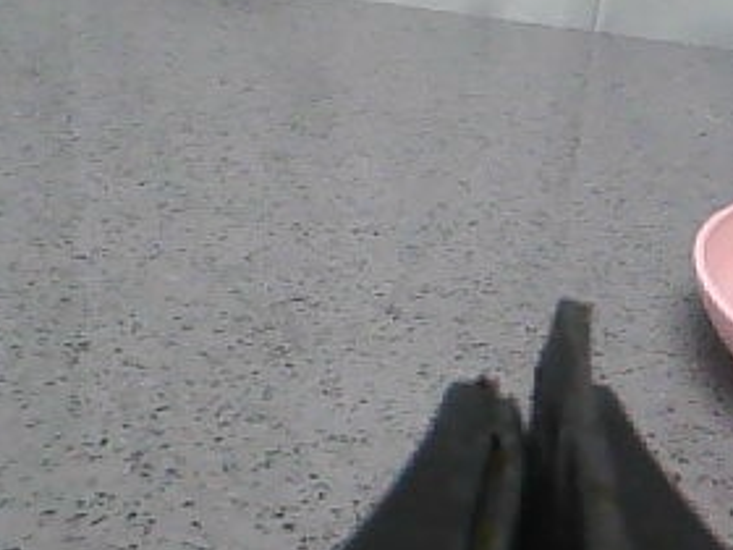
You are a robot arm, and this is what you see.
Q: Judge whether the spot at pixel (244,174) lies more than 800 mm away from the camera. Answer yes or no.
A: no
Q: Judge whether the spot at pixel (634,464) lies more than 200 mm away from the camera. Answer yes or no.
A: no
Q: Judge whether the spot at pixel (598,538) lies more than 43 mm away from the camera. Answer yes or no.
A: yes
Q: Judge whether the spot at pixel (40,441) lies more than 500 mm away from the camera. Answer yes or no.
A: no
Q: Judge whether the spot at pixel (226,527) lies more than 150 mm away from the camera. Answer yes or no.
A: yes
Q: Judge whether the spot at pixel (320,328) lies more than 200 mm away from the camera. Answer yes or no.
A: yes
